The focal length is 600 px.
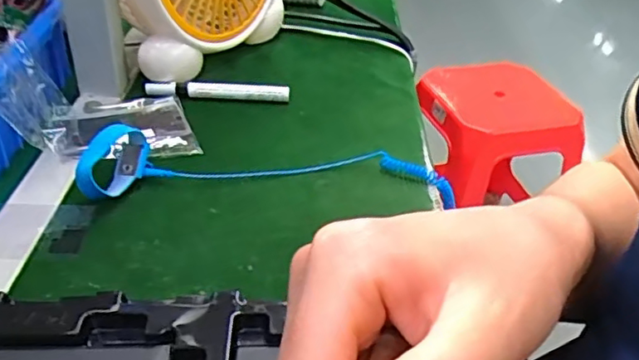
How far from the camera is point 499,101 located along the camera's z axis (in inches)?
49.11

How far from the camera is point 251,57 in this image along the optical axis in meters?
0.68

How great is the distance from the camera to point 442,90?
4.098ft

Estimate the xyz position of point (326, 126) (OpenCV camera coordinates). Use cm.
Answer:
(0.7, -5.2, 58.3)

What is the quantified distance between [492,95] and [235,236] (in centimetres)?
93.4

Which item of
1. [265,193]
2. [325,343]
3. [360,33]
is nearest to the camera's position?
[325,343]

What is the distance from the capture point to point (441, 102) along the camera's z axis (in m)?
1.24

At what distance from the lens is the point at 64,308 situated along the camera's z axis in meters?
0.28

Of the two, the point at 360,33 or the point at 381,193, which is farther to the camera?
the point at 360,33

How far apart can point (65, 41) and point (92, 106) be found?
9.1 cm

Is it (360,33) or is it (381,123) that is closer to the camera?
(381,123)

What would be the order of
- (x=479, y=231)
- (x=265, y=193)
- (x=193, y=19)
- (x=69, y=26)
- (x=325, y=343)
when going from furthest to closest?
(x=193, y=19), (x=69, y=26), (x=265, y=193), (x=479, y=231), (x=325, y=343)

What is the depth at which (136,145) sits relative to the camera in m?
0.49

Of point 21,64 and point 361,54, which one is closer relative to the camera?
point 21,64

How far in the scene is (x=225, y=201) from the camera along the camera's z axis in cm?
47.2

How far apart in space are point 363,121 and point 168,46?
0.20 meters

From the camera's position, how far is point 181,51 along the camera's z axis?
601mm

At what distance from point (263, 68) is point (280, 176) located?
212mm

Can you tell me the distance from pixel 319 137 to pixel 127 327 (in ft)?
1.03

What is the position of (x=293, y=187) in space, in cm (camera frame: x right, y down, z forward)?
(-2.2, 0.6, 49.4)

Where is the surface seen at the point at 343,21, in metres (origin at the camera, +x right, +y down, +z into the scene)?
(0.030, -0.196, 0.740)

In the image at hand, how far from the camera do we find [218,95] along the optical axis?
0.60 metres

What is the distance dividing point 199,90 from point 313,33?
0.677 ft
